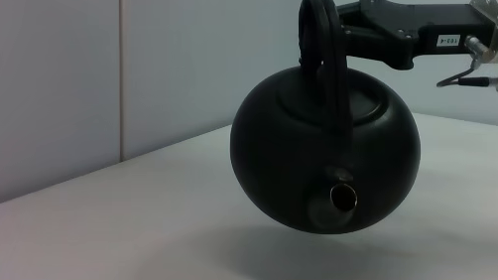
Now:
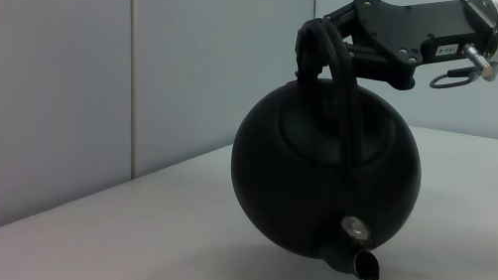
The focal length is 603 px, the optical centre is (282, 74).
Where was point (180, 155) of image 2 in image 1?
[170, 138]
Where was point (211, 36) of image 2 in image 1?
[203, 18]
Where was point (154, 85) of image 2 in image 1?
[145, 67]
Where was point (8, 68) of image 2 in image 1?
out of view
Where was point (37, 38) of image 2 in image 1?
[25, 16]
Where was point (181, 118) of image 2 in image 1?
[171, 101]
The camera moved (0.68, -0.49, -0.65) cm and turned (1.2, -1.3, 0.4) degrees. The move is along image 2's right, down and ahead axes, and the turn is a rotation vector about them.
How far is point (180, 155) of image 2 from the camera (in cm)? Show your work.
Same point in image 1: (170, 138)
Lens distortion: small
Without the rotation = (170, 138) rotated by (-1.2, 1.3, -0.4) degrees = (184, 151)
Shift in x = 184 - 180 = 4 px, too small to triangulate
Depth by eye ≈ 71.4 cm
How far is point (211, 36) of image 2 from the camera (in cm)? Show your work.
Same point in image 1: (203, 18)
Lens distortion: small
Without the rotation = (203, 18) rotated by (-1.2, 1.3, -0.4) degrees = (217, 31)
Shift in x = 217 - 211 = 6 px, too small to triangulate
Depth by eye ≈ 74.2 cm
